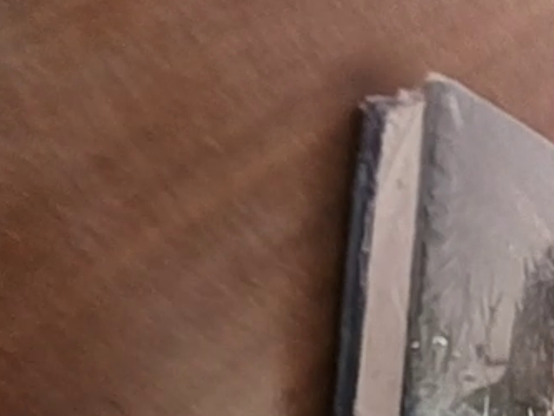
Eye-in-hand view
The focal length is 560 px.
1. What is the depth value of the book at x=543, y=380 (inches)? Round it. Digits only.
4
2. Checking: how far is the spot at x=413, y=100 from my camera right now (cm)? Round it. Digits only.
12
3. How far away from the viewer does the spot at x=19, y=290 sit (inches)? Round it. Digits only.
3
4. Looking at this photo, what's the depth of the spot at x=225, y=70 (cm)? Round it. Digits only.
11
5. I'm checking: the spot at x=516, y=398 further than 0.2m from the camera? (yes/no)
no
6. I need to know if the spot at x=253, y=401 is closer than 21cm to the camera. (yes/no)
yes
